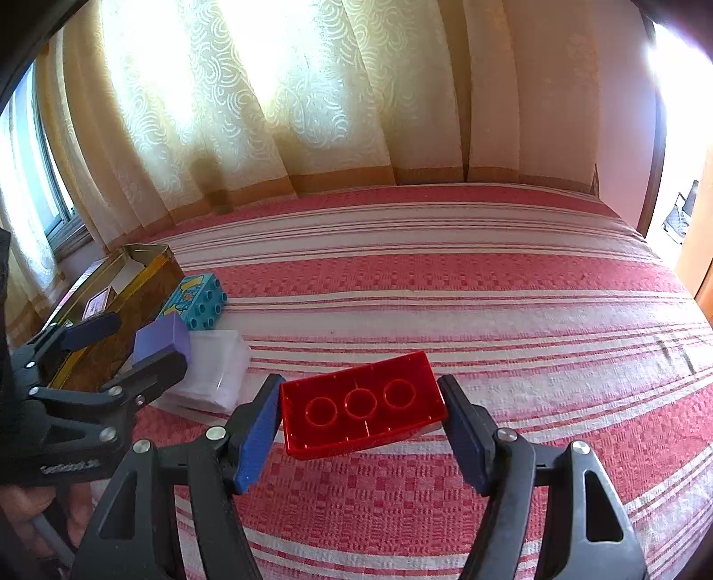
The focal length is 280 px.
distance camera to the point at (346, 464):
12 centimetres
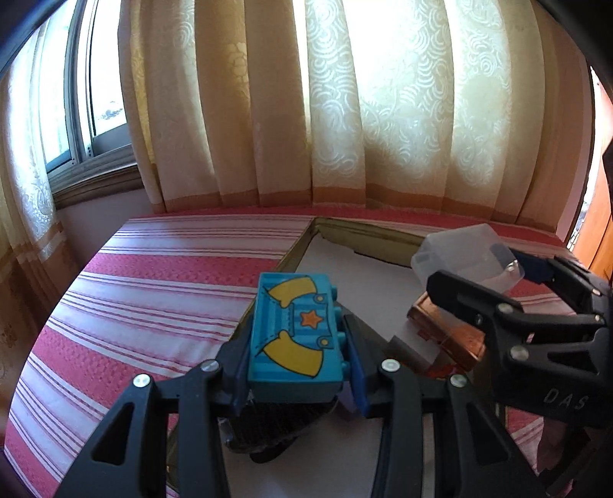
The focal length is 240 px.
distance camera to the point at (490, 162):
31 centimetres
